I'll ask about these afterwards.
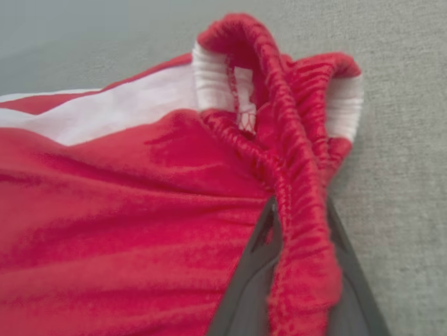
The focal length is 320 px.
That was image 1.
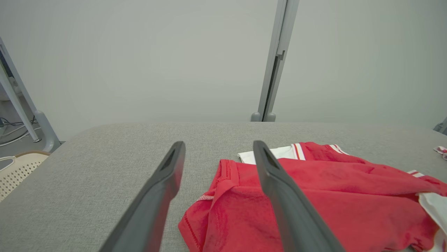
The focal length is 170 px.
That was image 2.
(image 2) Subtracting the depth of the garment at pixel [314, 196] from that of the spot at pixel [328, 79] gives 0.53 metres.
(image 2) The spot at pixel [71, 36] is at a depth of 0.58 metres.
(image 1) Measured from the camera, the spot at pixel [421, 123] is 0.10 metres away.
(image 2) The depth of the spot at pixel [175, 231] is 0.21 metres.
